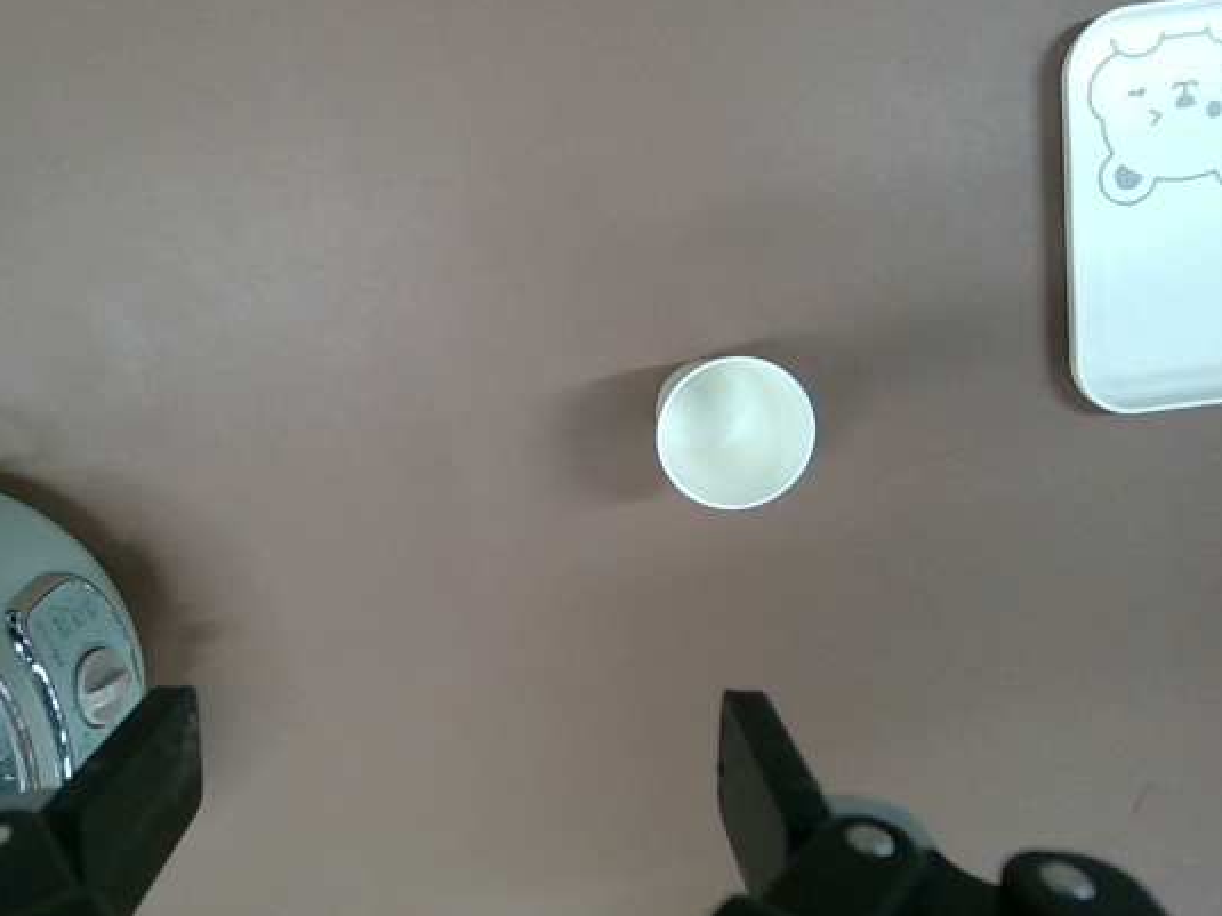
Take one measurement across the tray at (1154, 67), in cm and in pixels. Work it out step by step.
Physical size ≈ 22.2 cm
Edges: (1151, 5), (1151, 410)
Size in pixels = 410 − 5 = 405 px
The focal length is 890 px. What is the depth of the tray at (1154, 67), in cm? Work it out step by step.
Depth = focal length × physical size / size in pixels = 890 × 22.2 / 405 = 48.8 cm
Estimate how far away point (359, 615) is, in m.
0.544
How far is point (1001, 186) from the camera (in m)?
0.495
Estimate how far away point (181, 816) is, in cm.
14.3
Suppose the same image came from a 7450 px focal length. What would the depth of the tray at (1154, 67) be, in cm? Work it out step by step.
Depth = focal length × physical size / size in pixels = 7450 × 22.2 / 405 = 408.4 cm
